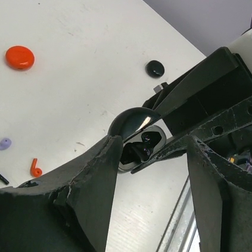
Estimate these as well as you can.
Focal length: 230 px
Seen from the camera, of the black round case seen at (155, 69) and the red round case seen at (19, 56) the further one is the black round case.
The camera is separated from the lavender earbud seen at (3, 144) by 37.8 centimetres.
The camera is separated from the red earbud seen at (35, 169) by 38.5 centimetres.
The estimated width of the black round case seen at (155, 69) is 4.9 centimetres.
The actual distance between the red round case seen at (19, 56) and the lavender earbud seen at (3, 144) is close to 16.8 centimetres.
